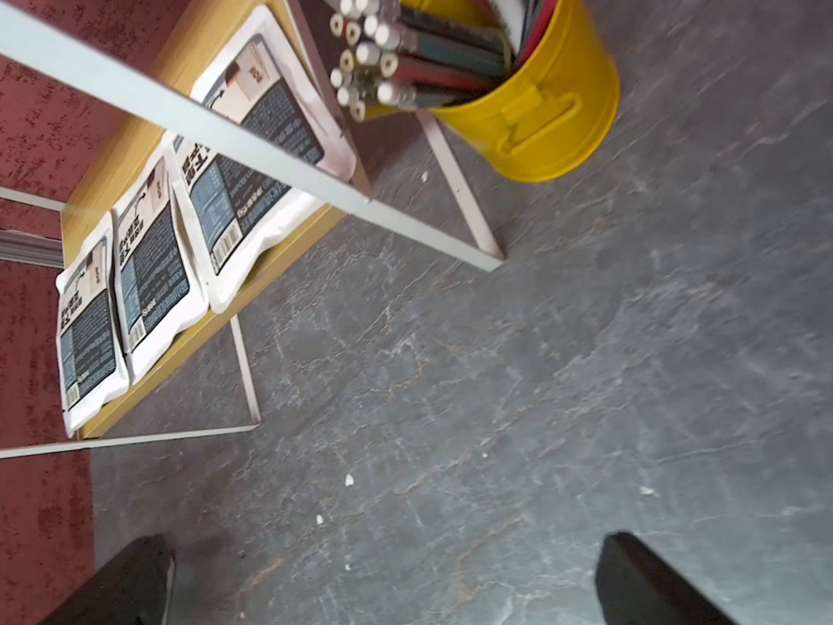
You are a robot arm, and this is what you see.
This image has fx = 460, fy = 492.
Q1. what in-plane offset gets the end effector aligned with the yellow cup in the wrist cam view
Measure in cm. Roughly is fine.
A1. right: 8 cm / up: 6 cm

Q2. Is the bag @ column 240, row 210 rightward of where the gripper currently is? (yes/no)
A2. no

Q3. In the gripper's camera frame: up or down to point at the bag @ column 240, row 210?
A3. up

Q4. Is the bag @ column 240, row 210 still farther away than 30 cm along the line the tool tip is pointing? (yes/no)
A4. no

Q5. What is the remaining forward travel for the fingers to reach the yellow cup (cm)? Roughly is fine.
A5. approx. 19 cm

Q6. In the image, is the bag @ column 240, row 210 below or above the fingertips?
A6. above

